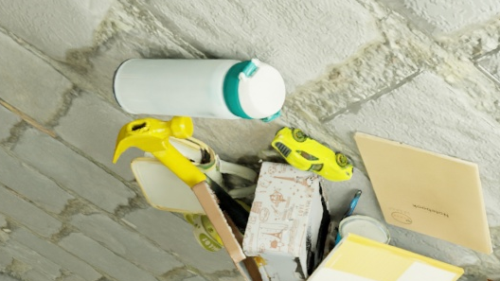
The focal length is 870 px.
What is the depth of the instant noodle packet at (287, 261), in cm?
131.9
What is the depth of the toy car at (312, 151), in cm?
104.4
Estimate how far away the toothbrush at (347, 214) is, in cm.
118.1
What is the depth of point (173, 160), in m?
1.142
